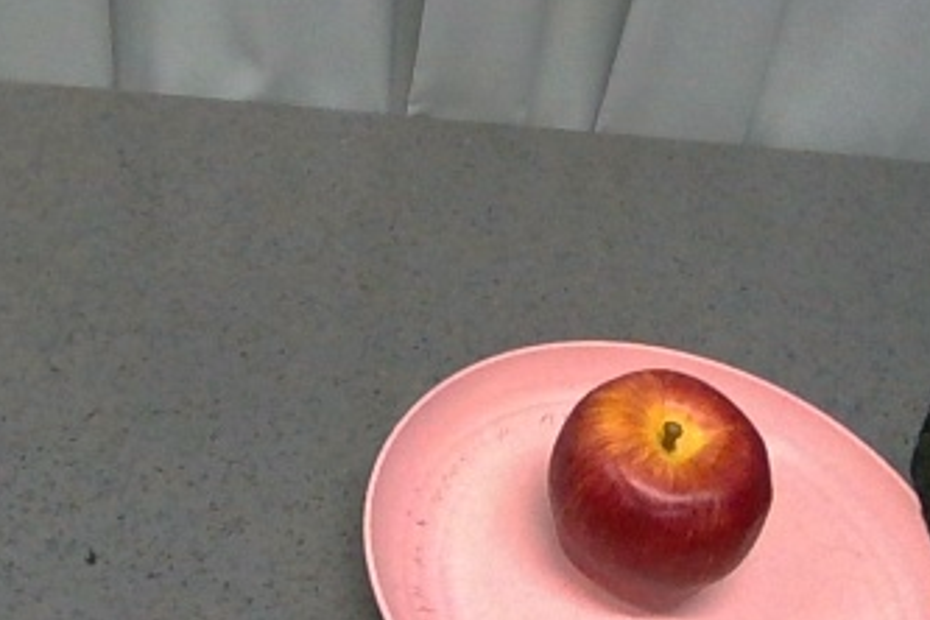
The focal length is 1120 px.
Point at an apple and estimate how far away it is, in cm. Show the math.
Position in the image: (660, 492)
Endpoints: (576, 407), (735, 567)
Apparent span = √((735 - 576)² + (567 - 407)²) = 226 px
Real span ≈ 7.7 cm
Depth = focal length × real span / apparent span = 1120 × 7.7 / 226 = 38.2 cm
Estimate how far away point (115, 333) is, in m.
0.55
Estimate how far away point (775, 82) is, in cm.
73.0
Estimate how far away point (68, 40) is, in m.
0.74
